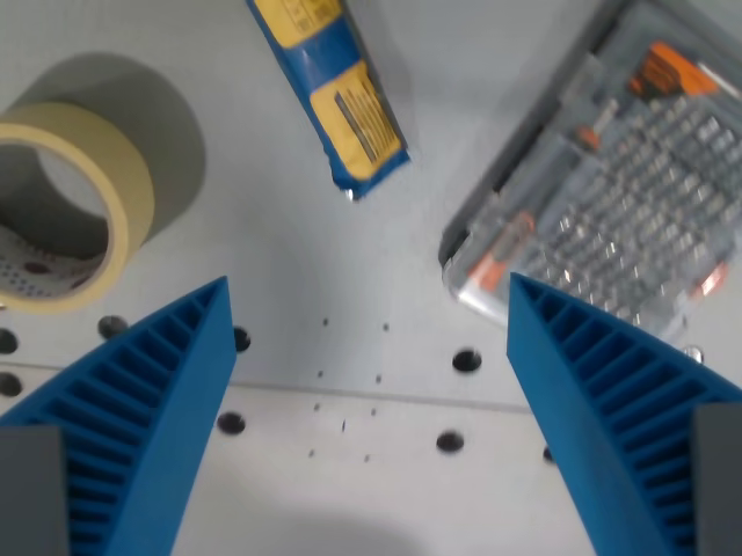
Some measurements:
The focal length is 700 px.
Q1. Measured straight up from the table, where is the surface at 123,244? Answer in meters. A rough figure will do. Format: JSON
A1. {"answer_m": 0.05}

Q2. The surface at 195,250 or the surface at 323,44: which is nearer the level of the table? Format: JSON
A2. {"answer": "surface at 195,250"}

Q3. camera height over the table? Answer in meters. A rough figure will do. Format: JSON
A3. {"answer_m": 0.37}

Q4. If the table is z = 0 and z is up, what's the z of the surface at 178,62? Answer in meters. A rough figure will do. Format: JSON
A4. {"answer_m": 0.00}

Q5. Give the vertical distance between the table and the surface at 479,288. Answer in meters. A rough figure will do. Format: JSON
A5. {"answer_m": 0.02}

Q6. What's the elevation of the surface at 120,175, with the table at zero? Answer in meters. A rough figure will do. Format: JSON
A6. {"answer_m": 0.03}

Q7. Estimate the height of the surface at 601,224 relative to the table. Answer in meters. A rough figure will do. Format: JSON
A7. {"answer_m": 0.02}

